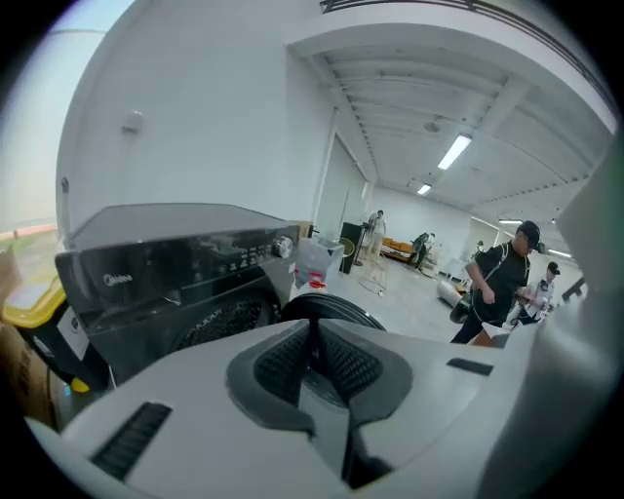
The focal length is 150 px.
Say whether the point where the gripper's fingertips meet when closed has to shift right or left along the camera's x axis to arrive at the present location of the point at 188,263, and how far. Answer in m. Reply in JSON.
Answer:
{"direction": "left", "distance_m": 0.222}

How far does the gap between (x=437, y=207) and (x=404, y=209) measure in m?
1.277

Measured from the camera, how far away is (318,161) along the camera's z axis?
1.733 meters

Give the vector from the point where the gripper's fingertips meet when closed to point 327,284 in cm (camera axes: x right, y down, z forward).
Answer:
(17.5, 37.9, 166.8)

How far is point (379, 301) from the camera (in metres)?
2.224

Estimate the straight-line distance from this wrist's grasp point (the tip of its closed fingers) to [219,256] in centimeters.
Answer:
24.7

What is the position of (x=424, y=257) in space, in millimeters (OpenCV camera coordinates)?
(3901, 298, 4374)

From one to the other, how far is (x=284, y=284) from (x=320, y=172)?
180.4 cm

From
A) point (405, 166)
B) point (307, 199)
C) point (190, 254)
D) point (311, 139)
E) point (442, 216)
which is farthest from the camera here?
point (442, 216)

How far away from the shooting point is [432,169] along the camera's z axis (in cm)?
266.1

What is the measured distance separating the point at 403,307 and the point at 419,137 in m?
2.946

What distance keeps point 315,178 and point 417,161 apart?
108.05 inches

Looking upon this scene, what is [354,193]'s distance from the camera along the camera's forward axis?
13.144 feet

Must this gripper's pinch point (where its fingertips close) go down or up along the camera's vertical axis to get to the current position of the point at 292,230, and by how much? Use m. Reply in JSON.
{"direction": "up", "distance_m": 0.114}

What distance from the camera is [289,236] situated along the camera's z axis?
456mm

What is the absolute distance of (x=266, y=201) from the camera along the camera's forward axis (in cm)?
126.6

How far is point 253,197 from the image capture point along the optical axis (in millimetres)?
1120

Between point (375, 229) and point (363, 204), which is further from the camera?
point (363, 204)

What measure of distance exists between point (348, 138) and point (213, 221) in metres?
2.993

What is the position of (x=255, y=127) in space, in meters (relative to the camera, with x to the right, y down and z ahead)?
(-0.424, -0.921, 0.875)

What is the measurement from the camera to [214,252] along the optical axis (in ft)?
0.821

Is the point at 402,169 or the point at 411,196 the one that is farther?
the point at 411,196

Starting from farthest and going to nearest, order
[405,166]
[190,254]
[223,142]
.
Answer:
[405,166]
[223,142]
[190,254]

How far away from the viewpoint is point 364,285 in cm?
270.0

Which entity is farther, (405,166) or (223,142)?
(405,166)

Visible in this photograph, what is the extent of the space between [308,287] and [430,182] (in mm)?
4776

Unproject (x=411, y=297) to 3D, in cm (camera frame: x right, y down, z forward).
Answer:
(198.0, 96.8, 251.5)
